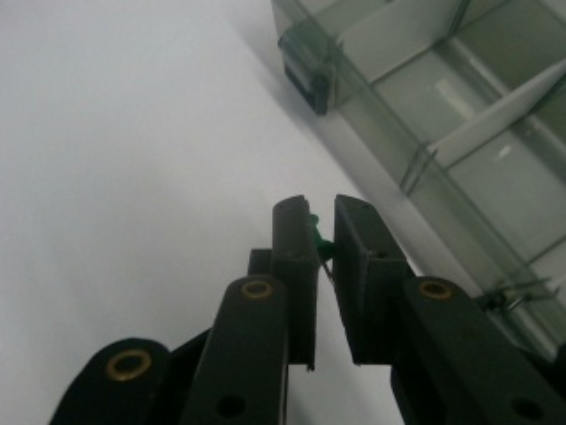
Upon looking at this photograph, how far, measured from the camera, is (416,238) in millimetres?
148

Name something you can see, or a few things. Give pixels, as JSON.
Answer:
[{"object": "small green pushpin", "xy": [317, 238]}]

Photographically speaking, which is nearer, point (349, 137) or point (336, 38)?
point (336, 38)

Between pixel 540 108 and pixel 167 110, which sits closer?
pixel 540 108

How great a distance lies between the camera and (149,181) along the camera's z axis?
0.166m

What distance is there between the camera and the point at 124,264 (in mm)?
157

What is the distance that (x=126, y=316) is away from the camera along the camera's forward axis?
0.495 ft

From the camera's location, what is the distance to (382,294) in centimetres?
7.5

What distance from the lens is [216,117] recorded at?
0.563 ft

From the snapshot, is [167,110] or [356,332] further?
[167,110]

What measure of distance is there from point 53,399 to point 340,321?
0.368ft

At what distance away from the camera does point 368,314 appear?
7.6cm

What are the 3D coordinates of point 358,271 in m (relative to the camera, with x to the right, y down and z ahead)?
(0.016, 0.012, 0.079)

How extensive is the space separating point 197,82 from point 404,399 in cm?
15.7

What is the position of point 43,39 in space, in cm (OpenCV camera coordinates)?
(-12.2, -8.8, 19.4)

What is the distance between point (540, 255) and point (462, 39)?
0.096 metres

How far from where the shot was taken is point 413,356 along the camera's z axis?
6.5 cm

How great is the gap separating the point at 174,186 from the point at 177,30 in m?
0.081
